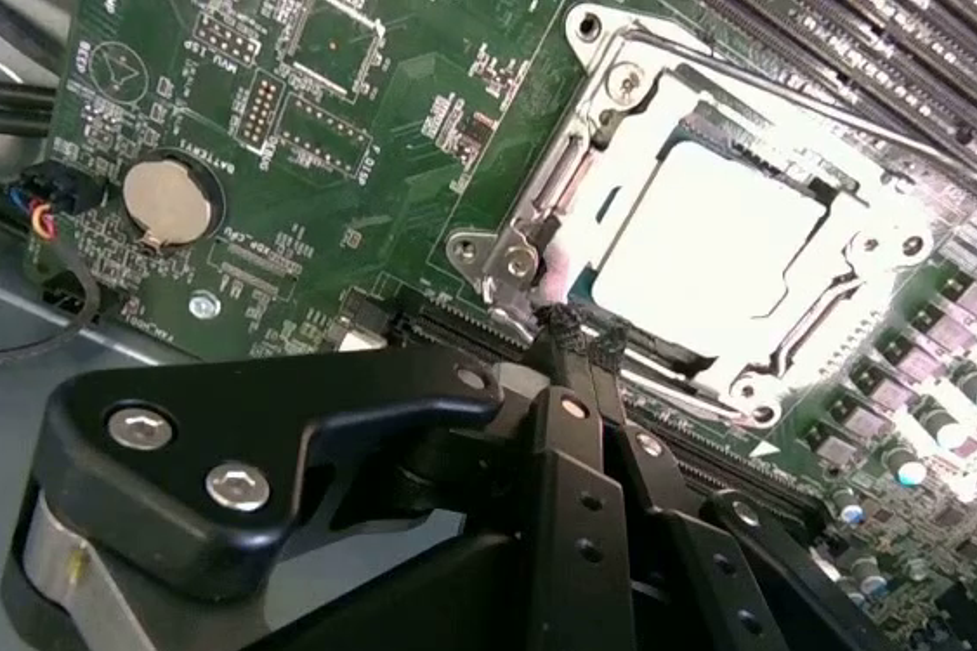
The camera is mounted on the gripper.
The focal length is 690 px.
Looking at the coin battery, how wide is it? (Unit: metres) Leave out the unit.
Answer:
0.023
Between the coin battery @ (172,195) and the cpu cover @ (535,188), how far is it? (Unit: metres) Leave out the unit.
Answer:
0.083
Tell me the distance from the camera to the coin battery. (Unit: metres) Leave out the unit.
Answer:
0.157
